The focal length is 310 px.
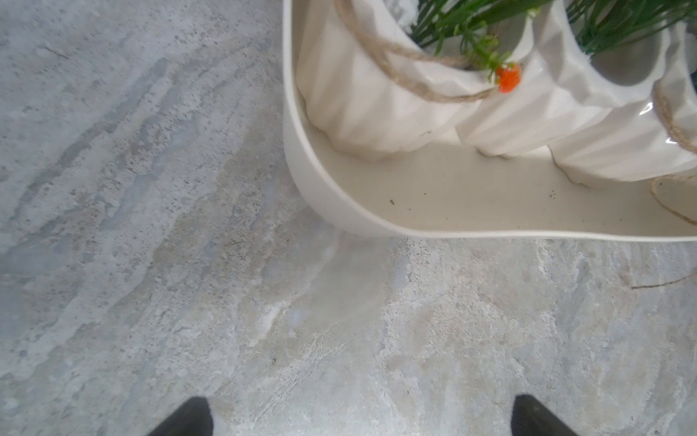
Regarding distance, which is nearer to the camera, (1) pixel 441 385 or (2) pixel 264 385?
(2) pixel 264 385

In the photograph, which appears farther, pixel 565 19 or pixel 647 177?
pixel 647 177

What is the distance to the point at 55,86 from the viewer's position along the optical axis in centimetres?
14.6

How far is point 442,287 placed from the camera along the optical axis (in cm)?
19.3

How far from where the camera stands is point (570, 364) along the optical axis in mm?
218

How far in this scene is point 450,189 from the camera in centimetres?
19.9

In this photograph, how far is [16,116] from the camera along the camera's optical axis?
0.141 m

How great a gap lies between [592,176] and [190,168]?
259mm

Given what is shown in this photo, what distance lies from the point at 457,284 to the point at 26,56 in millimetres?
241

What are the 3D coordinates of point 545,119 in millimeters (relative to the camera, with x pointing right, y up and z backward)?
(102, 47, -158)

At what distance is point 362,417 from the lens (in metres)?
0.170

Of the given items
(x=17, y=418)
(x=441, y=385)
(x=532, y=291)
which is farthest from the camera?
(x=532, y=291)

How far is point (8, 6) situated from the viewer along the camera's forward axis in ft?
0.473

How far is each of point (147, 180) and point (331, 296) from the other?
0.105m

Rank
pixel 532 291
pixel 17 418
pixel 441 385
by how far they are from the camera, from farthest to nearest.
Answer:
1. pixel 532 291
2. pixel 441 385
3. pixel 17 418

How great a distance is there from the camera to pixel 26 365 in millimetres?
133

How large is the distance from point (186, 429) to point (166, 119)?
131mm

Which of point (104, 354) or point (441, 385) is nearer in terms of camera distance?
point (104, 354)

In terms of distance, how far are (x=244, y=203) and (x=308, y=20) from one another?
3.34 inches

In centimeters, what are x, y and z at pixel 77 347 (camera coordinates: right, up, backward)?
(-11.7, -5.3, -13.8)

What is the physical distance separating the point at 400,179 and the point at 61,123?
165 mm

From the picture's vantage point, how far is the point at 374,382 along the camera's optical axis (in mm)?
174

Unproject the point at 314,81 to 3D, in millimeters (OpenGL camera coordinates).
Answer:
(-15, 57, -142)
